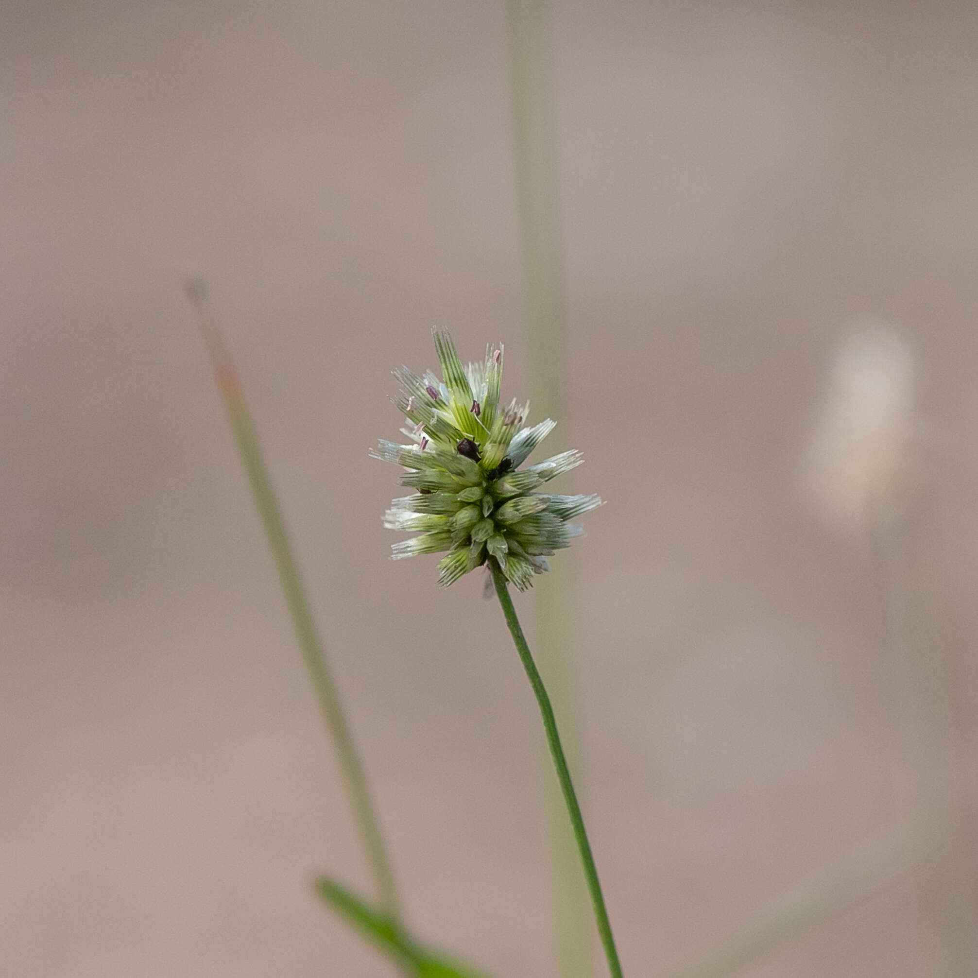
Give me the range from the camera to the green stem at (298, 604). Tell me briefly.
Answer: The green stem at (298, 604) lies at roughly 0.084 metres from the camera.
